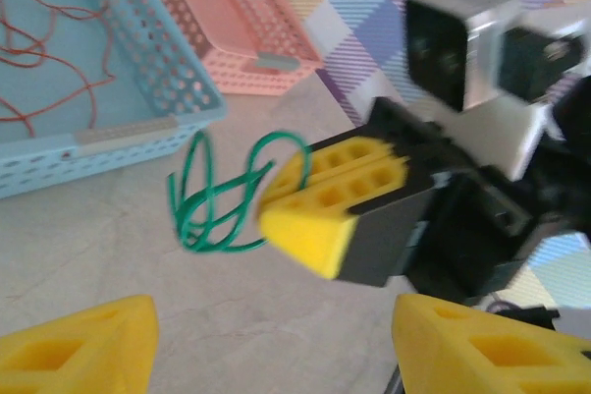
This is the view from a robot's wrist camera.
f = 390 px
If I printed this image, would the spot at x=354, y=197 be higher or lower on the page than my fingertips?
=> In the image, the spot at x=354, y=197 appears higher than the fingertips.
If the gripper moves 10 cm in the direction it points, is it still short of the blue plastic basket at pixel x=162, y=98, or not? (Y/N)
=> Y.
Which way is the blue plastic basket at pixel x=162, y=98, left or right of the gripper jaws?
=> Relative to my fingers, the blue plastic basket at pixel x=162, y=98 is on my left.
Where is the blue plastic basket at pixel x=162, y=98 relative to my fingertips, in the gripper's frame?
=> Measured from the fingertips in the gripper's frame, the blue plastic basket at pixel x=162, y=98 lies 10.7 cm left, 3.1 cm down and 30.3 cm forward.
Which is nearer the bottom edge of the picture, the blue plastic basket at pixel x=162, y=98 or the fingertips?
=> The fingertips are closer to the bottom edge than the blue plastic basket at pixel x=162, y=98.
